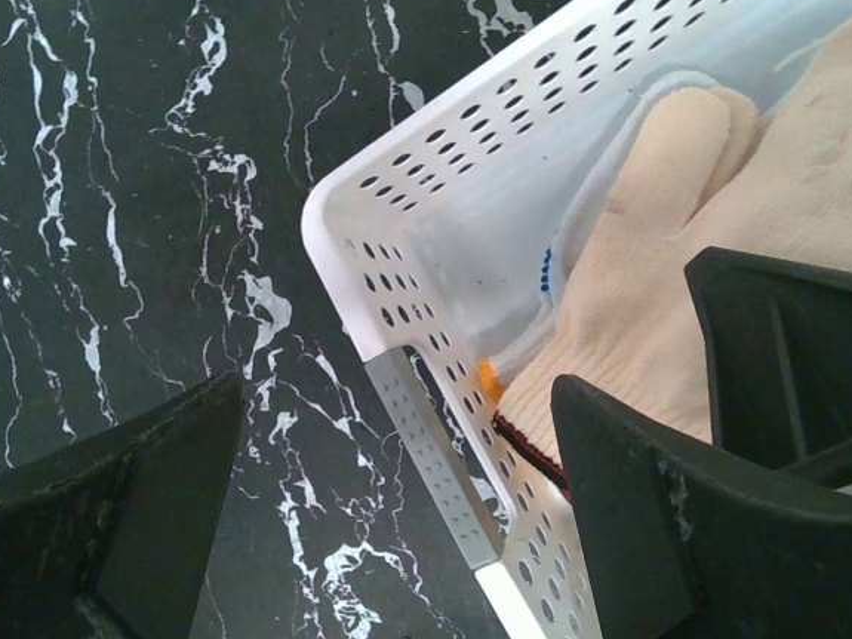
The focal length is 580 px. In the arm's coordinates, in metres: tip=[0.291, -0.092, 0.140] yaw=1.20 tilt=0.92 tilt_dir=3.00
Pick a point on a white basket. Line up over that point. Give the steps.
White basket: pixel (428, 230)
Going straight down, the gripper lands at: (473, 359)
Error right in the picture ≈ -0.024 m
Error up in the picture ≈ 0.061 m
Picture right, in the arm's axes = (cos(yaw), sin(yaw)) = (cos(1.20), sin(1.20)) = (0.362, 0.932)
Picture up, in the arm's axes = (-sin(yaw), cos(yaw)) = (-0.932, 0.362)
Move = error right × picture right + error up × picture up = -0.024 × (0.362, 0.932) + 0.061 × (-0.932, 0.362) = (-0.066, 0.000) m
Target = tip + move = (0.291, -0.092) + (-0.066, 0.000) = (0.225, -0.092) m
Length of the move = √((-0.066)² + 0.000²) = 0.066 m
Lined up to begin with (within 0.02 m)? 0.066 ≥ 0.02, so no
